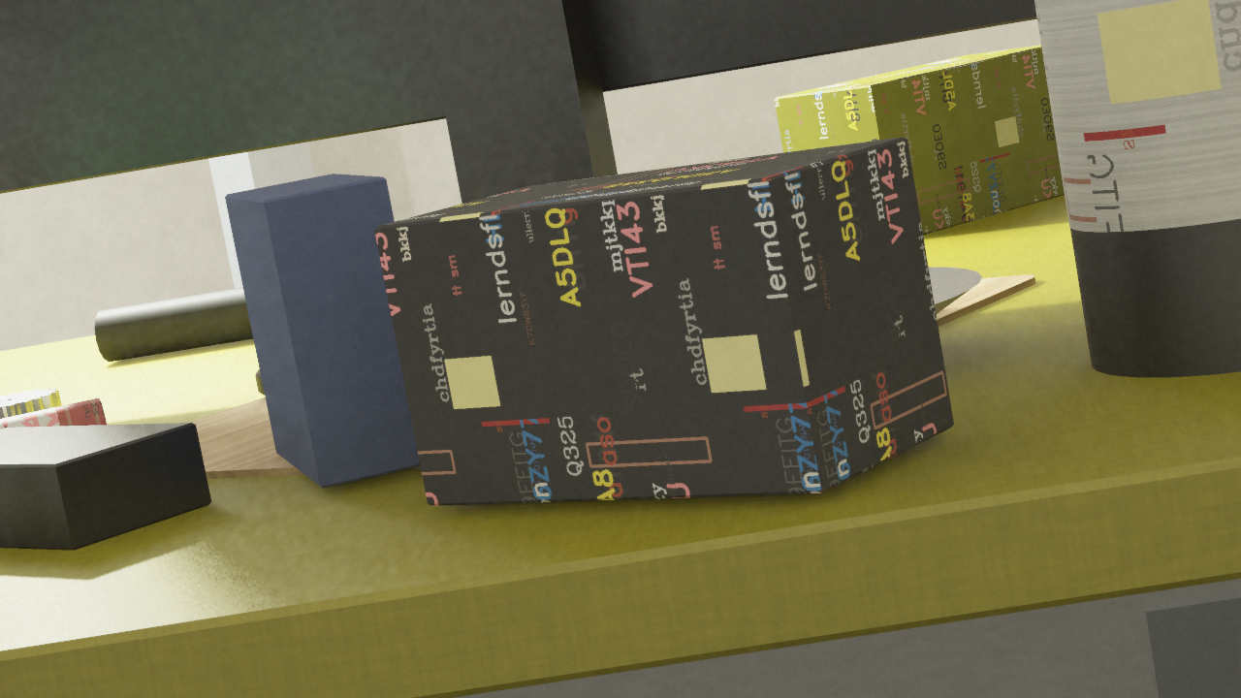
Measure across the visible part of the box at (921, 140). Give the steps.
Real span ~ 7.3 cm
Edge pixels: (905, 69), (941, 229)
Span in pixels = sqrt((941 - 905)**2 + (229 - 69)**2) = 164 px
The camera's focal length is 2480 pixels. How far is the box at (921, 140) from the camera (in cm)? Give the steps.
Distance from the camera = focal length * real span / span in pixels = 2480 * 7.3 / 164 = 110.4 cm
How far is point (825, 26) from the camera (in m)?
0.911
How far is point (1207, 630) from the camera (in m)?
2.653
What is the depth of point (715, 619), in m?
0.567
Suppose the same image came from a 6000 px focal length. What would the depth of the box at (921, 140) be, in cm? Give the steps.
Distance from the camera = focal length * real span / span in pixels = 6000 * 7.3 / 164 = 267.1 cm
